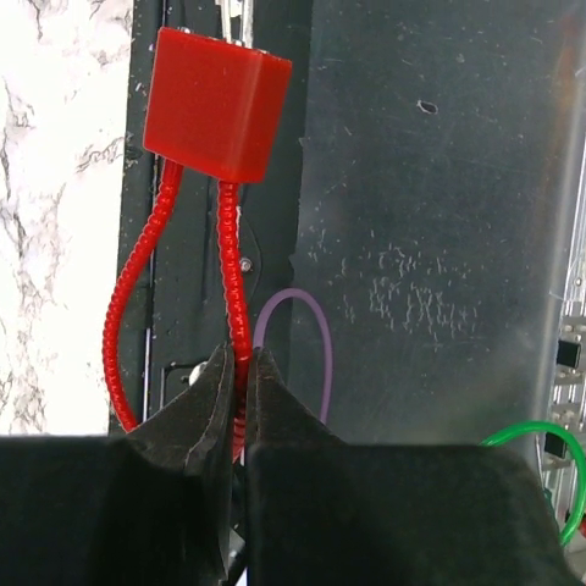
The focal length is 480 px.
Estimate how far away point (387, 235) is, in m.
0.464
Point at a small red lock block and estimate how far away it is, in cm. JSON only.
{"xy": [217, 90], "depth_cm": 9.7}
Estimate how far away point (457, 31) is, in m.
0.469
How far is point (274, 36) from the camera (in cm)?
39.1
